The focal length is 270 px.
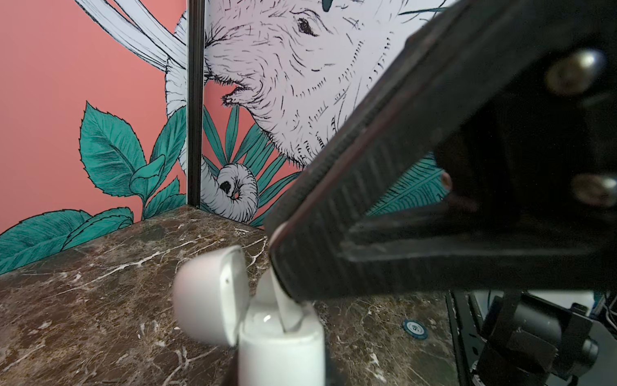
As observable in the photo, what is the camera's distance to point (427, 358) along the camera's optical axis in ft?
1.388

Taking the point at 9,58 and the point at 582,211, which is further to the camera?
the point at 9,58

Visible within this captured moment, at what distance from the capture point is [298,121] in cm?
72.5

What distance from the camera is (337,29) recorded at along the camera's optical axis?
0.652 metres

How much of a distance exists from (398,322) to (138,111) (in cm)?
71.9

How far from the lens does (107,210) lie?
2.009 feet

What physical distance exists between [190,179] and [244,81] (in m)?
0.334

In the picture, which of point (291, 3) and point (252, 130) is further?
point (252, 130)

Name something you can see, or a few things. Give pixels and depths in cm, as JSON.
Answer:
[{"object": "white charging case", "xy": [279, 382], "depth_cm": 5.7}]

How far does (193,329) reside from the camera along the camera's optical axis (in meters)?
0.065

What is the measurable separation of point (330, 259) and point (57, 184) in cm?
68.0

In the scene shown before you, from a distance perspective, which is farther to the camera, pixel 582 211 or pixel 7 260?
pixel 7 260

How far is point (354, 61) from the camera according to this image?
654 millimetres

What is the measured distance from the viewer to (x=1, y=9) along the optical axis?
1.289 ft

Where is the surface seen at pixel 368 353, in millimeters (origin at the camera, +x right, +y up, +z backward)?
(86, -221, -410)

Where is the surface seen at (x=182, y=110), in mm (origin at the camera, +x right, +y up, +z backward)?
(-374, 226, -780)

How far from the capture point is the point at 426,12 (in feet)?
1.954

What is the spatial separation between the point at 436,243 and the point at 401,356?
422 mm
